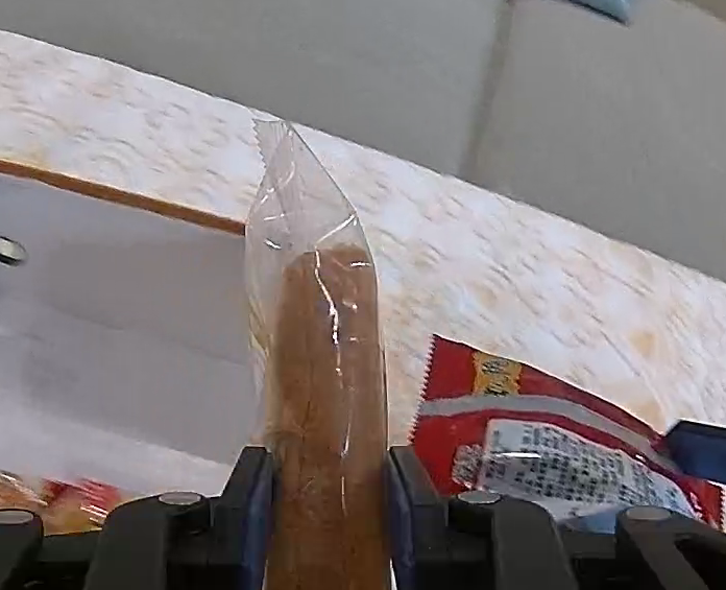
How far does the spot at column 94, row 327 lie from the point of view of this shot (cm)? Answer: 45 cm
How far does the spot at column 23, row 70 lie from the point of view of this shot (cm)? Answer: 60 cm
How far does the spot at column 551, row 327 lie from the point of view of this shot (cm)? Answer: 55 cm
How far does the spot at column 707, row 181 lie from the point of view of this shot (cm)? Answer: 74 cm
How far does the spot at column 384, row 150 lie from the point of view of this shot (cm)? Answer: 66 cm
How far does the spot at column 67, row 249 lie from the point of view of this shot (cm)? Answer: 41 cm
